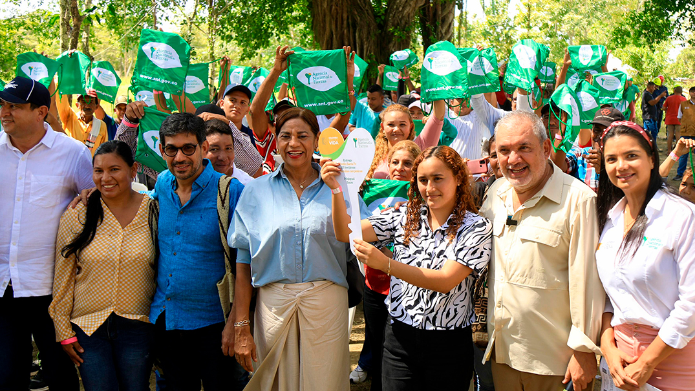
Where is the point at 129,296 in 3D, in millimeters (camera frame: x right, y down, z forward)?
(-1043, 483, 2938)

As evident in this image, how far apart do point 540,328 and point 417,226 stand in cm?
67

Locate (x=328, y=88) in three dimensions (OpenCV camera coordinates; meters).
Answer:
(-0.14, -0.80, 4.57)

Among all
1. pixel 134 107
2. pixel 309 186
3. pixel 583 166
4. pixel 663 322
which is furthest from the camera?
pixel 583 166

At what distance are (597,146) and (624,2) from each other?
37084 millimetres

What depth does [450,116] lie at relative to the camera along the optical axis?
5.25 meters

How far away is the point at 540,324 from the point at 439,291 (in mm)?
428

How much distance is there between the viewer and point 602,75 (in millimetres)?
5369

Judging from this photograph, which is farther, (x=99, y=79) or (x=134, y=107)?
(x=99, y=79)

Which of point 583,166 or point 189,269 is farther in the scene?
point 583,166

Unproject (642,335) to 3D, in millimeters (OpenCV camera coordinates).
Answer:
(1125, 535, 2313)

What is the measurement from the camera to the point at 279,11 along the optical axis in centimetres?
1234

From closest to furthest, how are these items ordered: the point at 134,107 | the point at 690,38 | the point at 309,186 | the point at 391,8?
1. the point at 309,186
2. the point at 134,107
3. the point at 391,8
4. the point at 690,38

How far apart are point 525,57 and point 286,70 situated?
207cm

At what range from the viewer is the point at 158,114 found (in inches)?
168

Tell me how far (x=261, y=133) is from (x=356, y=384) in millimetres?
1979

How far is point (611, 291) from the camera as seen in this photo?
2377mm

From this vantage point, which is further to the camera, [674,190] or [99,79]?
[99,79]

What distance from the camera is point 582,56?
19.3 feet

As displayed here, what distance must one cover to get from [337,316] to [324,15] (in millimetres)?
9156

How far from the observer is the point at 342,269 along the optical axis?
116 inches

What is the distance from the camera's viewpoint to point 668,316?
7.39 feet

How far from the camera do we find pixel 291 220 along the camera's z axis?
2.81 meters
